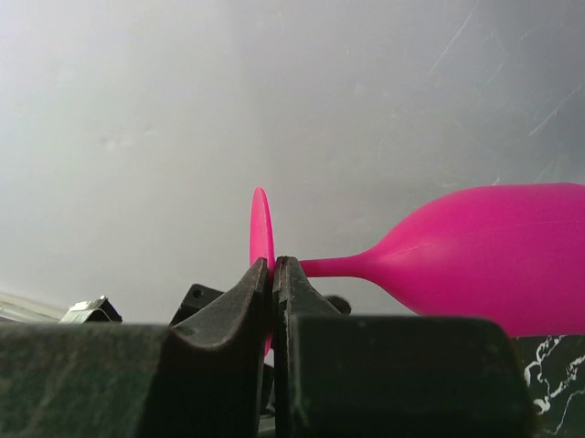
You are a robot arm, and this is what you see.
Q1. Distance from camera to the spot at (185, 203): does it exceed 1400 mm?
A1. no

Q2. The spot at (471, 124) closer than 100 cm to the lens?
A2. yes

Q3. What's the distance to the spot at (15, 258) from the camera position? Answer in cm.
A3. 64.1 cm

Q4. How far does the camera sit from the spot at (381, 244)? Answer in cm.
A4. 17.7 cm

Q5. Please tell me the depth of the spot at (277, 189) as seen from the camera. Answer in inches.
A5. 22.8 in

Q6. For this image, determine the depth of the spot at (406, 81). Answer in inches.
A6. 19.9 in

